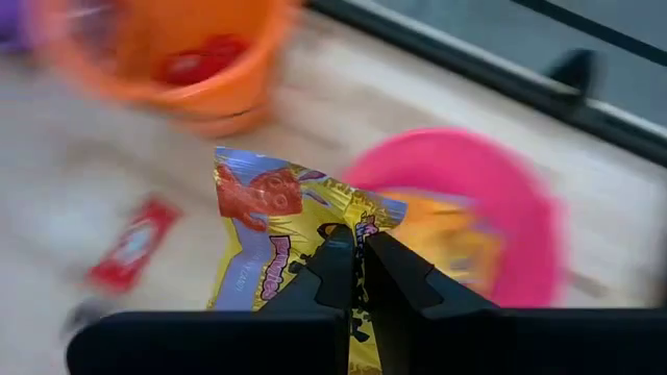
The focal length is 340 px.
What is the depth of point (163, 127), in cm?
34.0
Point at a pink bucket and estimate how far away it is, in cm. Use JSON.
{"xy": [490, 208], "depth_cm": 25.5}
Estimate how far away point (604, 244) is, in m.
0.320
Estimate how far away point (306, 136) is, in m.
0.341
